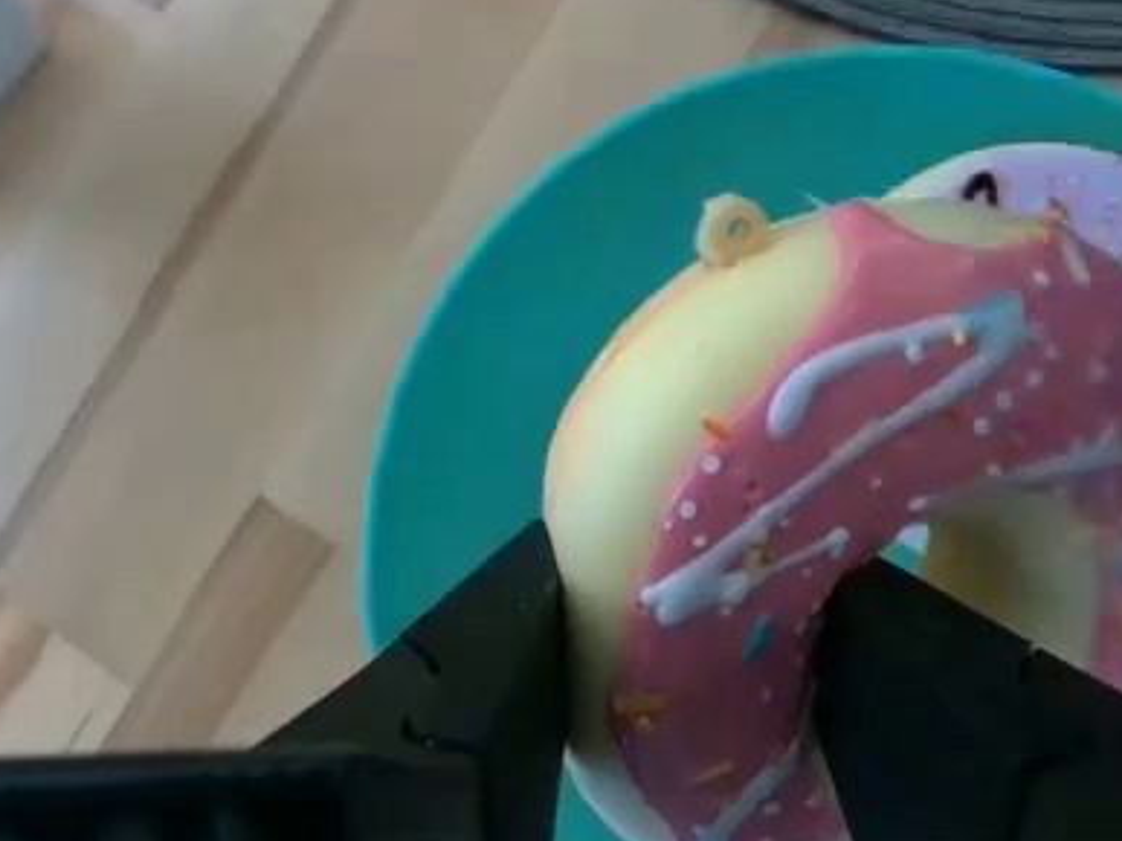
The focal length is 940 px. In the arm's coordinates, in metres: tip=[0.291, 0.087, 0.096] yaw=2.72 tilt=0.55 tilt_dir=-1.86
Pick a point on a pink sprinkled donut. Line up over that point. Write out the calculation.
Pink sprinkled donut: at (903, 363)
Spot straight below the gripper: (698, 570)
Error right in the image: about 0.018 m
Error up in the image: about 0.017 m
Image right, in the arm's axes = (cos(yaw), sin(yaw)) = (cos(2.72), sin(2.72)) = (-0.912, 0.409)
Image up, in the arm's axes = (-sin(yaw), cos(yaw)) = (-0.409, -0.912)
Move = error right * image right + error up * image up = 0.018 * (-0.912, 0.409) + 0.017 * (-0.409, -0.912) = (-0.023, -0.008) m
Goal = tip + move = (0.291, 0.087) + (-0.023, -0.008) = (0.268, 0.079) m
Distance to move = sqrt((-0.023)^2 + (-0.008)^2) = 0.024 m
Lined up before moving (within 0.02 m)? 0.024 >= 0.02, so no
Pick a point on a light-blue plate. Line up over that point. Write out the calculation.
Light-blue plate: at (819, 123)
Spot straight below the gripper: (698, 570)
Error right in the image: about 0.027 m
Error up in the image: about 0.091 m
Image right, in the arm's axes = (cos(yaw), sin(yaw)) = (cos(2.72), sin(2.72)) = (-0.912, 0.409)
Image up, in the arm's axes = (-sin(yaw), cos(yaw)) = (-0.409, -0.912)
Move = error right * image right + error up * image up = 0.027 * (-0.912, 0.409) + 0.091 * (-0.409, -0.912) = (-0.062, -0.072) m
Goal = tip + move = (0.291, 0.087) + (-0.062, -0.072) = (0.229, 0.015) m
Distance to move = sqrt((-0.062)^2 + (-0.072)^2) = 0.095 m
Lined up before moving (within 0.02 m)? 0.095 >= 0.02, so no
